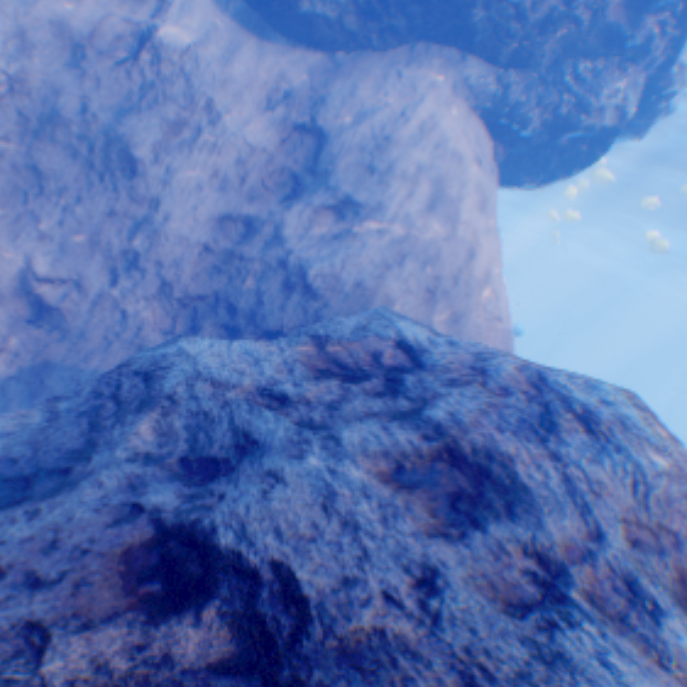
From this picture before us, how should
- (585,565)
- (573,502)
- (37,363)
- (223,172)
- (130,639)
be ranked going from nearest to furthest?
(130,639)
(585,565)
(573,502)
(37,363)
(223,172)

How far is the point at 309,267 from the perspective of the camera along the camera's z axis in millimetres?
9430

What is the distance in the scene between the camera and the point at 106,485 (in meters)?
5.23

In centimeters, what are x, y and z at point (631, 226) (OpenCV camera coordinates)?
(1450, -594, 4329)

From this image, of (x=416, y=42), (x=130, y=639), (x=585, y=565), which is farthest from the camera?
(x=416, y=42)

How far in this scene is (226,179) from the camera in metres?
9.90

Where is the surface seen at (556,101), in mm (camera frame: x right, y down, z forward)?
(2840, -3323, 11514)

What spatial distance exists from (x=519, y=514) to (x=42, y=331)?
6.50 meters

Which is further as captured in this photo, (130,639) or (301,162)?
(301,162)

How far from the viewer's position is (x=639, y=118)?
13041 mm

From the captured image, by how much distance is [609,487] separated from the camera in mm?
5241

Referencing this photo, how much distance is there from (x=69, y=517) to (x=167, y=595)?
104cm

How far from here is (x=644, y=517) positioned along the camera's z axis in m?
5.26

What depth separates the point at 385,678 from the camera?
377 cm

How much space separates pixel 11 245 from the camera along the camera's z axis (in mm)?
9143

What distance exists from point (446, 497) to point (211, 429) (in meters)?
1.80

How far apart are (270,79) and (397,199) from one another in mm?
2397

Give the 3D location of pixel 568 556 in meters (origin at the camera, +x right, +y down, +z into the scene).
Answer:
(1.27, 1.25, 4.73)

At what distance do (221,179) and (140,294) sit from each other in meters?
1.80

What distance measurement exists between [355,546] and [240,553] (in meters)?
0.67

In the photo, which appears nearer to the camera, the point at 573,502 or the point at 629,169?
the point at 573,502

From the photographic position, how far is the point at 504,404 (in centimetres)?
592

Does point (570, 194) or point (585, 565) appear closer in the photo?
point (585, 565)
